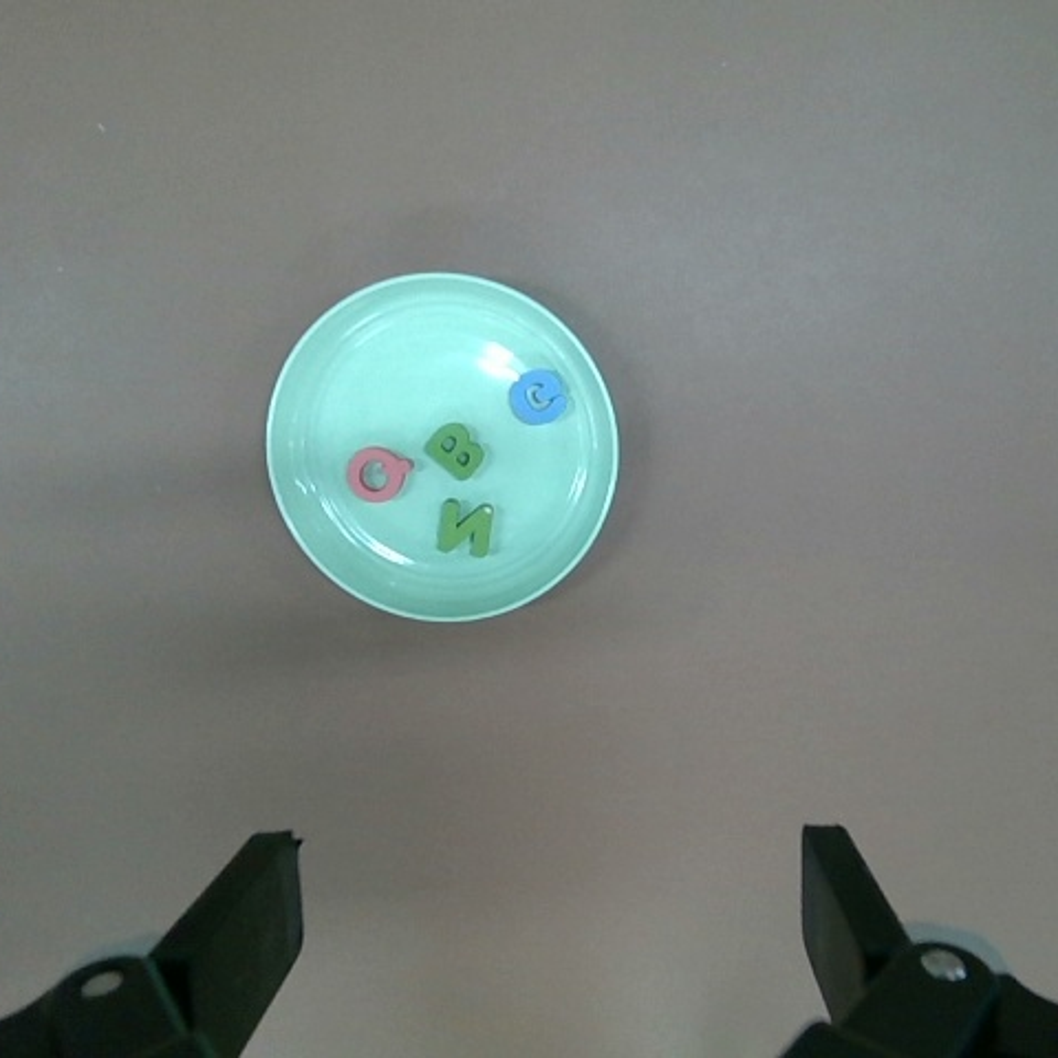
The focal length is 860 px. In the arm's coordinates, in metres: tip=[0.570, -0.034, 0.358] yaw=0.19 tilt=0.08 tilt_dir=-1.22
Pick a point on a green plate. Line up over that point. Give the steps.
Green plate: at (441, 419)
Spot straight below the gripper: (574, 518)
Offset right in the image ≈ -0.076 m
Offset up in the image ≈ 0.058 m
Image right, in the arm's axes = (cos(yaw), sin(yaw)) = (cos(0.19), sin(0.19)) = (0.982, 0.189)
Image up, in the arm's axes = (-sin(yaw), cos(yaw)) = (-0.189, 0.982)
Move = offset right * image right + offset up * image up = -0.076 * (0.982, 0.189) + 0.058 * (-0.189, 0.982) = (-0.086, 0.043) m
Goal = tip + move = (0.570, -0.034) + (-0.086, 0.043) = (0.484, 0.009) m
Length of the move = sqrt((-0.086)^2 + 0.043^2) = 0.096 m
Lined up before the move (within 0.02 m)? 0.096 >= 0.02, so no
